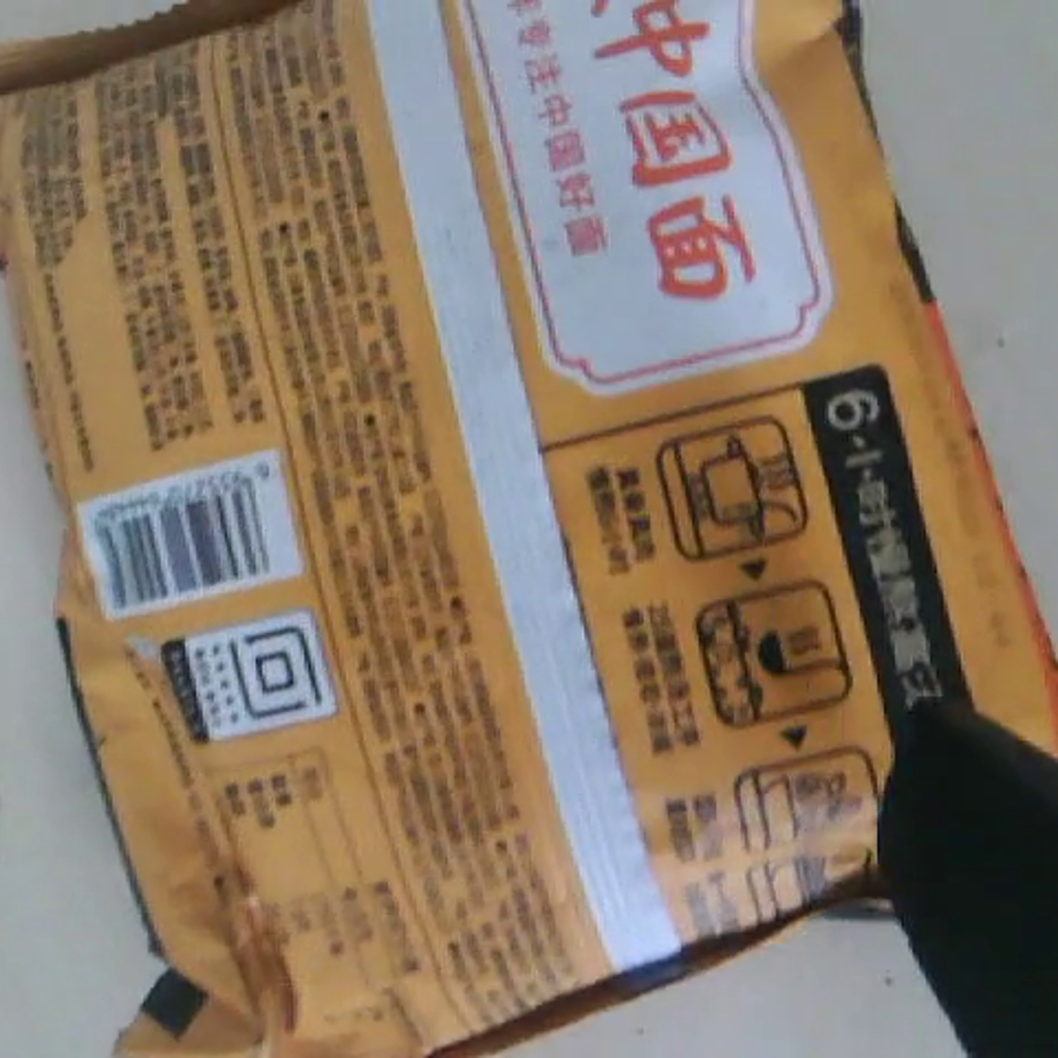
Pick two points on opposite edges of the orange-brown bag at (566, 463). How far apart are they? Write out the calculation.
Real span ~ 12.4 cm
Opposite edges: (61, 588), (956, 368)
Span in the image = sqrt((956 - 61)**2 + (588 - 368)**2) = 922 px
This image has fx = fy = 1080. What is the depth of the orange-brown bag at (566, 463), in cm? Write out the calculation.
Depth = focal length * real span / span in the image = 1080 * 12.4 / 922 = 14.5 cm
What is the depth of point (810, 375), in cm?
13.4
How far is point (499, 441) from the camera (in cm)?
13.4
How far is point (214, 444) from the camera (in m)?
0.143
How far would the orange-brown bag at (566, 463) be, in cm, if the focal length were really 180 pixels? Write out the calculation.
Depth = focal length * real span / span in the image = 180 * 12.4 / 922 = 2.4 cm
